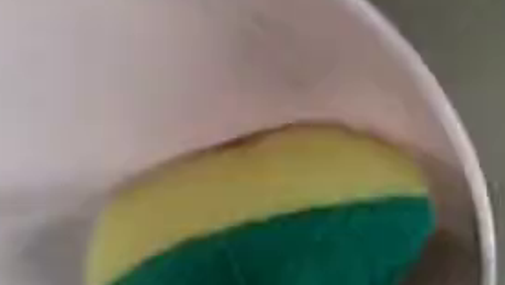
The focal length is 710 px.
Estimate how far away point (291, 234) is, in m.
0.137
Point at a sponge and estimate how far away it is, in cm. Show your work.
Position in the image: (276, 245)
Endpoints: (122, 191), (397, 281)
Size in the image = sqrt((397 - 122)**2 + (281 - 191)**2) = 289 px
True size ~ 6.0 cm
Distance = focal length * true size / size in the image = 710 * 6.0 / 289 = 14.7 cm
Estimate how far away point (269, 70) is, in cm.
13.8
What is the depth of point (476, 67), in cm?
15.3
